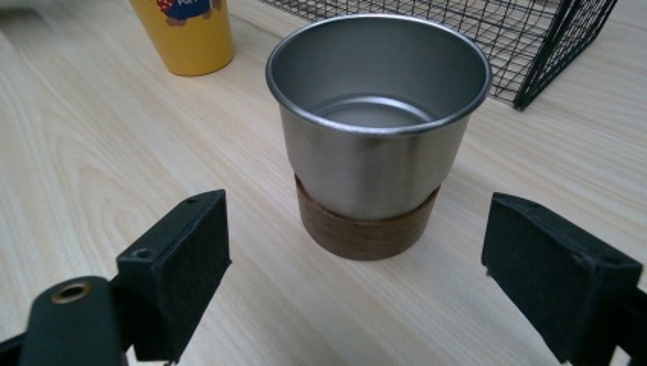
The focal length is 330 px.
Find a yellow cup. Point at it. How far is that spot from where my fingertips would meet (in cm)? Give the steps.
Where the fingertips would meet: pixel (349, 202), depth ≈ 11.2 cm
Yellow cup: pixel (186, 28), depth ≈ 24.0 cm
Forward = object depth - fingertip depth = 24.0 - 11.2 = 12.8 cm
Right of the fingertips ≈ -10.8 cm
Down from the fingertips ≈ -11.9 cm
Straight-line distance = sqrt(forward^2 + right^2 + down^2) = sqrt(12.8^2 + (-10.8)^2 + (-11.9)^2) = 20.5 cm
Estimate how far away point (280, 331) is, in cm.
13.9
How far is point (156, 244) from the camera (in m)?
0.07
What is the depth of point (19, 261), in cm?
16.6
